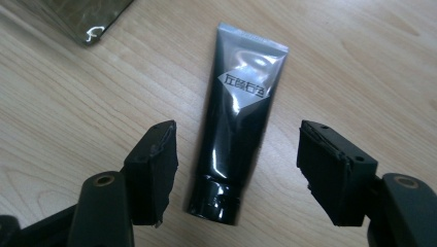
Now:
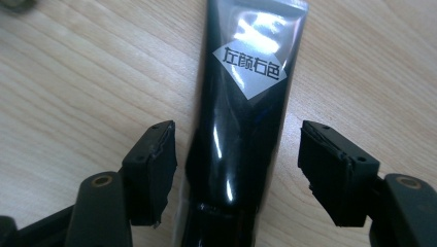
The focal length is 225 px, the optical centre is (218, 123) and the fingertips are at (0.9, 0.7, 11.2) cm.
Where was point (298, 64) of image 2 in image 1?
[280, 89]
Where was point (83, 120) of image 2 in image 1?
[122, 120]
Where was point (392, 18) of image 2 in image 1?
[351, 60]
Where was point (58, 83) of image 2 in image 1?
[107, 93]
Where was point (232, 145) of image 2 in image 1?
[226, 145]
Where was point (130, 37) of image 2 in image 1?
[160, 64]
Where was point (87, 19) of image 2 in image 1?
[132, 51]
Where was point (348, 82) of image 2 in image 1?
[319, 104]
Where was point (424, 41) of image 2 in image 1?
[376, 78]
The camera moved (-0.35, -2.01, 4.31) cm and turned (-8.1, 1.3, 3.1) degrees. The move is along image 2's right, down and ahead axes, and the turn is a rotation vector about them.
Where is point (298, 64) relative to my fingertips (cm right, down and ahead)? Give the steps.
Match in image 1: (280, 89)
Lens distortion: small
Corrected for the turn = (280, 89) rotated by (8.1, -1.3, -3.1) degrees = (274, 53)
Shift in x = 274 - 298 = -24 px
Pixels from centre = 274 - 218 = 56 px
Depth = (focal length * move right - pixels from centre * move ahead) / shift = (225 * (-0.35) - 56 * 4.31) / (-24) = (-78.75 - 241.36) / (-24) = -320.11 / (-24) = 13.3 cm
Right of the camera = (x - centre x) * depth / focal length = (298 - 218) * 13.3 / 225 = 4.7 cm
Down from the camera = (y - centre y) * depth / focal length = (64 - 123) * 13.3 / 225 = -3.5 cm
Offset = (right, down, depth) - fingertips = (4.7, -3.5, 13.3) - (0.9, 0.7, 11.2) = (3.8, -4.2, 2.1) cm
Between the fingers? no
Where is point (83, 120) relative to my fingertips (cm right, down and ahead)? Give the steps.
Match in image 1: (122, 120)
Lens distortion: small
Corrected for the turn = (122, 120) rotated by (8.1, -1.3, -3.1) degrees = (114, 93)
Shift in x = 114 - 83 = 31 px
Pixels from centre = 114 - 218 = -104 px
Depth = (focal length * move right - pixels from centre * move ahead) / shift = (225 * (-0.35) - (-104) * 4.31) / 31 = (-78.75 - (-448.24)) / 31 = 369.49 / 31 = 11.9 cm
Right of the camera = (x - centre x) * depth / focal length = (83 - 218) * 11.9 / 225 = -7.1 cm
Down from the camera = (y - centre y) * depth / focal length = (120 - 123) * 11.9 / 225 = -0.2 cm
Offset = (right, down, depth) - fingertips = (-7.1, -0.2, 11.9) - (0.9, 0.7, 11.2) = (-8.0, -0.9, 0.7) cm
Between the fingers? no
